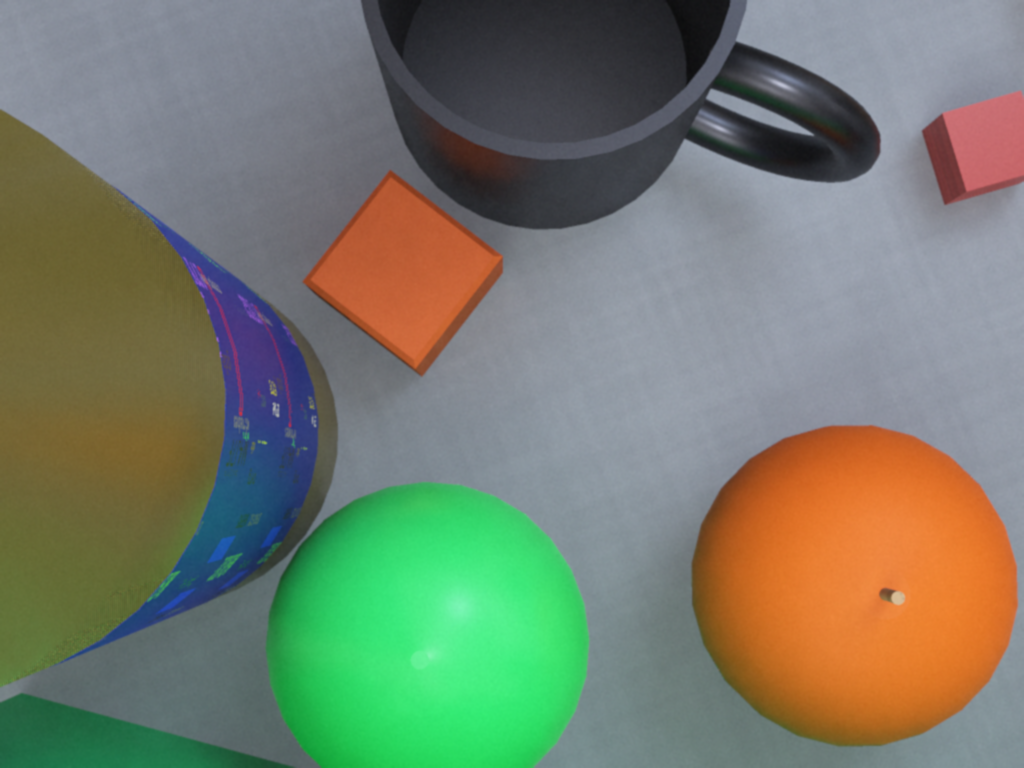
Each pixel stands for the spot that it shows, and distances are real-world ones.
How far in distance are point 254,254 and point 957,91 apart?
0.17 m

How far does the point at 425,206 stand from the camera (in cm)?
34.7

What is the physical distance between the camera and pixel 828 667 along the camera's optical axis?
31.4 centimetres

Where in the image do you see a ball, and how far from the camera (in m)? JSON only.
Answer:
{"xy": [427, 634], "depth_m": 0.306}

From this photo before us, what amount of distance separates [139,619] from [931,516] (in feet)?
0.52

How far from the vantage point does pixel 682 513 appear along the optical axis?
373 mm

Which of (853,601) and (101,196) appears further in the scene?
(853,601)

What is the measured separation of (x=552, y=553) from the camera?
330 mm

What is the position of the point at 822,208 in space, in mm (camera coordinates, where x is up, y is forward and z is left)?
(41, 378, -72)

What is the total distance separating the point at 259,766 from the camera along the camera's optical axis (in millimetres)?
361

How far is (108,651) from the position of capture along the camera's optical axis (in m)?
0.37

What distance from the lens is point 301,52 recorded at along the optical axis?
1.244 feet

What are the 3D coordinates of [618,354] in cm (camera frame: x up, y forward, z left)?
(0.7, 37.5, -2.5)

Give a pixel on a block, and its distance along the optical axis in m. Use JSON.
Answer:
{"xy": [978, 147], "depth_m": 0.360}

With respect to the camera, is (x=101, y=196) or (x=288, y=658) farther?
(x=288, y=658)

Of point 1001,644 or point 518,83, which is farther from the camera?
point 518,83

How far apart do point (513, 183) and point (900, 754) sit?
0.524 ft

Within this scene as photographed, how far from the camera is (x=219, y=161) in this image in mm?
378

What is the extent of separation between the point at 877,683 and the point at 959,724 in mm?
68
